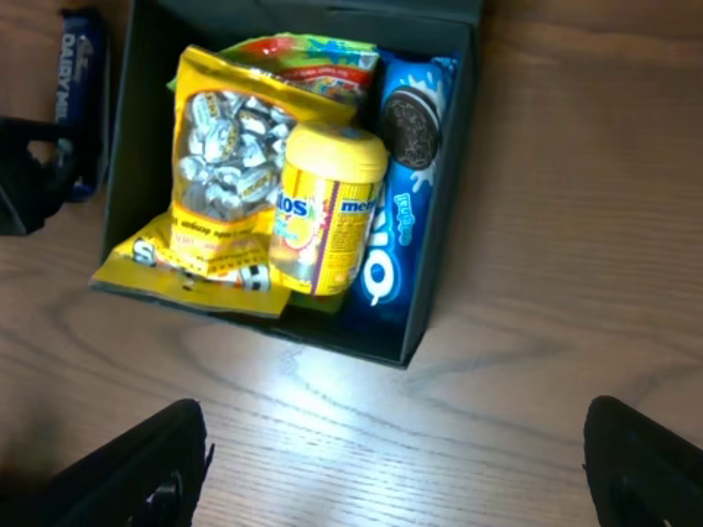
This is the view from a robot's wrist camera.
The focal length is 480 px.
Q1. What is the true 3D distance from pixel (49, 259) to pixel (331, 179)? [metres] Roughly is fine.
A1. 0.29 metres

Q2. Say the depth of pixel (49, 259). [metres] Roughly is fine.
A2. 0.41 metres

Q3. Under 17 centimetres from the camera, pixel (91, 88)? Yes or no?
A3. No

